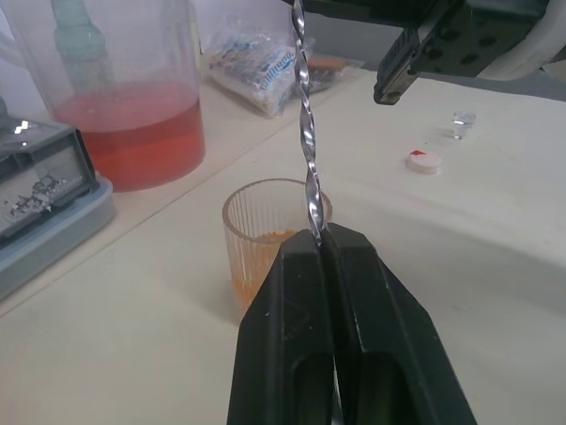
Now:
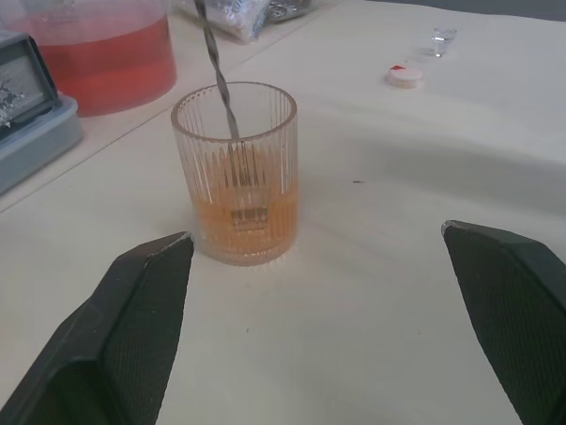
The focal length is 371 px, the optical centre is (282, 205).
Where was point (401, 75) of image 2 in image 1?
[421, 161]
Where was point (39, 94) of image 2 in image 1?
[79, 178]
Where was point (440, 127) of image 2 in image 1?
[459, 221]
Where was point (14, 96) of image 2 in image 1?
[57, 182]
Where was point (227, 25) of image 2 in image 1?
[255, 100]
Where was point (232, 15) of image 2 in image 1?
[260, 92]
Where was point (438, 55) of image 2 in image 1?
[458, 136]
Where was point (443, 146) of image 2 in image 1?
[461, 244]
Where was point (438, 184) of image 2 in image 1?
[456, 289]
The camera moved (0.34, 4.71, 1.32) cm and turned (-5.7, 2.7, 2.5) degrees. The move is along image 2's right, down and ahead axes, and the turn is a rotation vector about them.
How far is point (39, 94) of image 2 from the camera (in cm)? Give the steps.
Match in image 1: (79, 178)
Lens distortion: small
With the camera's turn undone = (79, 178) rotated by (5.7, -2.7, -2.5) degrees = (51, 149)
Parallax in y = 149 - 94 = 55 px
Pixels from centre = 149 - 205 = -56 px
Depth = (focal length * move down - pixels from centre * move ahead) / parallax = (371 * 4.71 - (-56) * 1.32) / 55 = (1747.41 - (-73.92)) / 55 = 1821.33 / 55 = 33.1 cm
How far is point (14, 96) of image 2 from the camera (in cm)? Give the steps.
Match in image 1: (57, 182)
Lens distortion: small
With the camera's turn undone = (57, 182) rotated by (5.7, -2.7, -2.5) degrees = (28, 154)
Parallax in y = 154 - 96 = 58 px
Pixels from centre = 154 - 205 = -51 px
Depth = (focal length * move down - pixels from centre * move ahead) / parallax = (371 * 4.71 - (-51) * 1.32) / 58 = (1747.41 - (-67.32)) / 58 = 1814.73 / 58 = 31.3 cm
